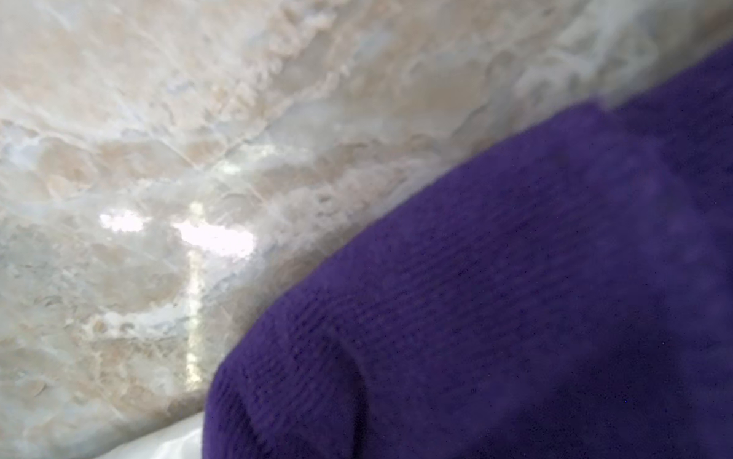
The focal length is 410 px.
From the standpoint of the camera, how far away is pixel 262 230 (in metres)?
0.081

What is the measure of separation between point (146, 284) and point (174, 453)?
43 mm

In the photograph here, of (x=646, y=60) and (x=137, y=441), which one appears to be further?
(x=137, y=441)

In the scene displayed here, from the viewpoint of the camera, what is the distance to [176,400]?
0.329 feet

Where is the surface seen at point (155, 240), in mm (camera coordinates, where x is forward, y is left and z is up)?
(82, 45, -2)

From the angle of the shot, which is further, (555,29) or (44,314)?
(44,314)

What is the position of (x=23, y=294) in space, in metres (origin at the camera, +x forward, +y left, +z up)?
(0.088, 0.084, -0.015)

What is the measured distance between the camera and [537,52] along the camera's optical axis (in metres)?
0.068

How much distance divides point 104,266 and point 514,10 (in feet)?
0.296

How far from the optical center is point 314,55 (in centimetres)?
6.8

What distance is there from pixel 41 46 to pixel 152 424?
9.0cm

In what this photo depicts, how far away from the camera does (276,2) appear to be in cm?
6.5

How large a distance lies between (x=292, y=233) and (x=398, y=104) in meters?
0.030

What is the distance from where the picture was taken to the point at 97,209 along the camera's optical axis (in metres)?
0.079

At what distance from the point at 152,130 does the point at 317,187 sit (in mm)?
33

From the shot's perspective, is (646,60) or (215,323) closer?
(646,60)

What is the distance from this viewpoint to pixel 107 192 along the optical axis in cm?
7.8

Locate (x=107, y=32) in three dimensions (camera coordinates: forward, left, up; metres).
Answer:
(0.066, 0.045, 0.032)

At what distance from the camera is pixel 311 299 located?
3.01 inches

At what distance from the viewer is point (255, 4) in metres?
0.065
